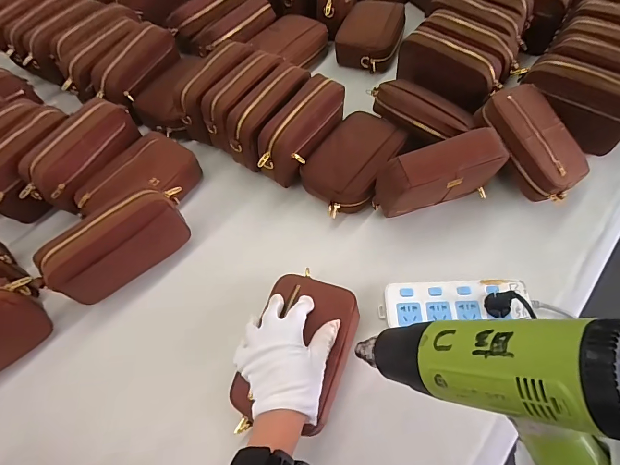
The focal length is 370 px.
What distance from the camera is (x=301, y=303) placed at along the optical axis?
19.05 inches

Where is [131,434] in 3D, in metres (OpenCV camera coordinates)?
(-0.239, 0.273, 0.506)

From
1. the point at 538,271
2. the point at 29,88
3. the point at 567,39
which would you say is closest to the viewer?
the point at 538,271

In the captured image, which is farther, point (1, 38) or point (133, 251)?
point (1, 38)

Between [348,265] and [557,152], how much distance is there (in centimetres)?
36.4

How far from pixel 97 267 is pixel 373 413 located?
0.433 meters

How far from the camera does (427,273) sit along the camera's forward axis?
585 millimetres

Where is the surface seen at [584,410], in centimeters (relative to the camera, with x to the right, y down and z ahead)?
(15.9, 10.3, 20.4)

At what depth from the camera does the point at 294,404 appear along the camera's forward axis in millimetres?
399

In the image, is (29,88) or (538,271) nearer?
(538,271)

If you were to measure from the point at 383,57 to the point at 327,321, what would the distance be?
1.843 ft

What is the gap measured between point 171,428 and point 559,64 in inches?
31.73

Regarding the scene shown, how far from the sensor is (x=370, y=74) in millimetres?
781

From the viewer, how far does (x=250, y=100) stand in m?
0.608

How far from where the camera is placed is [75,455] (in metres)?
0.495

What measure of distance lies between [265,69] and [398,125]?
9.94 inches

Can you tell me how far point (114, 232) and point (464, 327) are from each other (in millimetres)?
458

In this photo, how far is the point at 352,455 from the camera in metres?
0.460

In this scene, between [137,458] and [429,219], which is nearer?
[137,458]

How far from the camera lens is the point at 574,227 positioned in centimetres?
56.3

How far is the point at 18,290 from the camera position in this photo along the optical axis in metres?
0.523

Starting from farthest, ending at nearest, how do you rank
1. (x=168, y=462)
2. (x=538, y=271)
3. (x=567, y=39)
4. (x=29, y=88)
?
(x=29, y=88), (x=567, y=39), (x=538, y=271), (x=168, y=462)

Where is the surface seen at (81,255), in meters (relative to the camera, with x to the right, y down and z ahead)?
(-0.304, 0.031, 0.506)
